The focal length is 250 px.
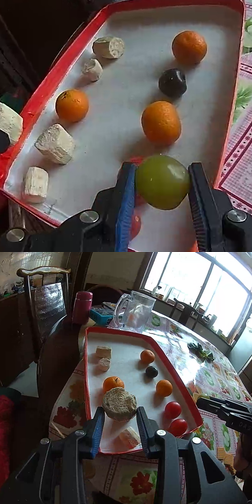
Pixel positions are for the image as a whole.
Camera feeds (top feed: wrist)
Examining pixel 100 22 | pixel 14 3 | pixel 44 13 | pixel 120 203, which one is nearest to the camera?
pixel 120 203

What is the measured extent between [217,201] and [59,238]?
58 millimetres

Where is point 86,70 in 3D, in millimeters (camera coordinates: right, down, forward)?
(-46, -63, 278)

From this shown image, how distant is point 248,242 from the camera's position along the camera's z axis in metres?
0.06

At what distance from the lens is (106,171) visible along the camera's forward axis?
0.21 meters

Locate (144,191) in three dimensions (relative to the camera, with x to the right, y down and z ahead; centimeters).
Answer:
(0.8, 3.0, 11.1)

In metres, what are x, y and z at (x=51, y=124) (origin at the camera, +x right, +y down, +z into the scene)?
(-0.084, -0.001, 0.269)

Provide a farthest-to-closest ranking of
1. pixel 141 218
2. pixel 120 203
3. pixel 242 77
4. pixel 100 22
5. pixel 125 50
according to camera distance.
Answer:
pixel 100 22 > pixel 125 50 > pixel 242 77 > pixel 141 218 > pixel 120 203

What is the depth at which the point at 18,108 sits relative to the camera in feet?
2.19

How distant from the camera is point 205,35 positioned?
0.27 m

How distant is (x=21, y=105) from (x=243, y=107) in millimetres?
626

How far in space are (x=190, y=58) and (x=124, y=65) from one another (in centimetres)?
8.4

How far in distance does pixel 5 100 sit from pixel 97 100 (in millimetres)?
546

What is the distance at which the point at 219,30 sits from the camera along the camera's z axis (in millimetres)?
265

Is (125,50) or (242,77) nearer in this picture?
(242,77)

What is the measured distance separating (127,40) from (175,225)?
0.791 ft

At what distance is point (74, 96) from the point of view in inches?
9.47

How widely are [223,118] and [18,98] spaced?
65.2cm

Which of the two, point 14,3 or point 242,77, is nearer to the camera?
point 242,77

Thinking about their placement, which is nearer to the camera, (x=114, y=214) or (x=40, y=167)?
(x=114, y=214)

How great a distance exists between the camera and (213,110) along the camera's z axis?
20.4cm

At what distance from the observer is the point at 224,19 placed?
26.9 cm

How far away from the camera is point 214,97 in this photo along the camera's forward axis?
213 millimetres
